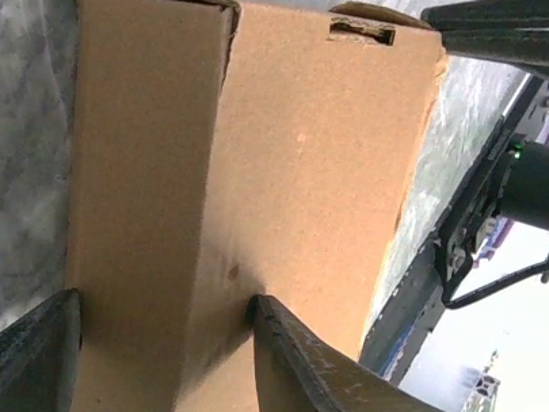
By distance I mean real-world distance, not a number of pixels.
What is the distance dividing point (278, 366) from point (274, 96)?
0.054 m

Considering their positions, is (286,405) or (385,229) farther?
(385,229)

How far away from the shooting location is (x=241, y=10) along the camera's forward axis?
10.7cm

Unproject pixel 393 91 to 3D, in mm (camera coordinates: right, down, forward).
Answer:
(30, -30, 161)

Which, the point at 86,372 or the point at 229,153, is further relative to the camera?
the point at 86,372

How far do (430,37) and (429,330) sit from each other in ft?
1.196

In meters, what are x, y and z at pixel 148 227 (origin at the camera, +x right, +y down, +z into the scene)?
(-0.027, 0.004, 0.123)

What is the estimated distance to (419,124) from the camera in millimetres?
179

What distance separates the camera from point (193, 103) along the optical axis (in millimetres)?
112

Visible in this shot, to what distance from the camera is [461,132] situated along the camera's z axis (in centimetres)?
40.8

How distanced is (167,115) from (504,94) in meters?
0.402

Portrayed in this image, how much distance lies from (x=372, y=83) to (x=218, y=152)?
0.176ft

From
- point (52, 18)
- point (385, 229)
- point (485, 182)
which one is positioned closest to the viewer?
point (52, 18)

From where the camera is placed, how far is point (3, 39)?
11.9 cm

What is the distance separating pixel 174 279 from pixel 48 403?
36 mm

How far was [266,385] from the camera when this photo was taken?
12.8 cm

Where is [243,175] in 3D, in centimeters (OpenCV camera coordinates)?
(-0.7, -0.6, 12.2)

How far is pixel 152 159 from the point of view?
120mm

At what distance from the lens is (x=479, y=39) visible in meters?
0.170

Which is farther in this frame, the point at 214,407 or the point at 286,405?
the point at 214,407

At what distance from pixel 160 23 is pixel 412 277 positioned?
34.0 cm

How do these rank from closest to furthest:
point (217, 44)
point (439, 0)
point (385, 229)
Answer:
point (217, 44) < point (385, 229) < point (439, 0)

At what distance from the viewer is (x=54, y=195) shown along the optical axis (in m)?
0.143
